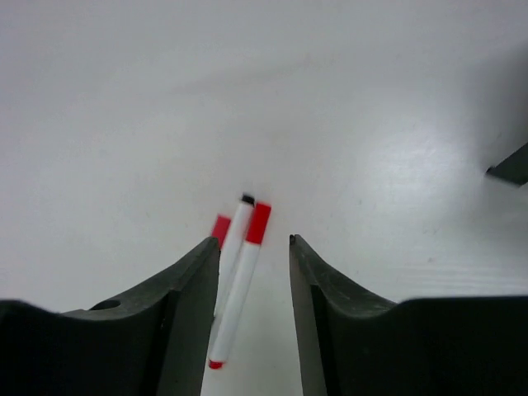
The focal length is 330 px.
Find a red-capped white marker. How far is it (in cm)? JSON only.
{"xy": [248, 256], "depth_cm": 23.3}
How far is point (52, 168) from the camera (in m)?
0.32
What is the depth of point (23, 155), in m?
0.34
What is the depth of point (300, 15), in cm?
26.3
